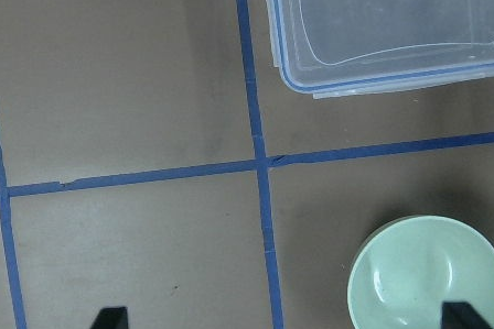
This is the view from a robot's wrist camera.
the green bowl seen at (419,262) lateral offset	Right by 6.0 inches
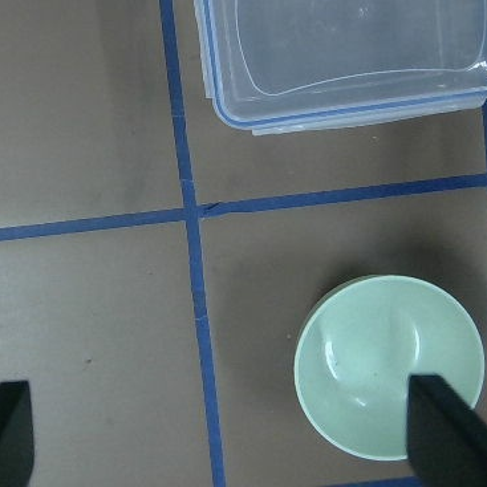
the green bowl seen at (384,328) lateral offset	Right by 6.1 inches
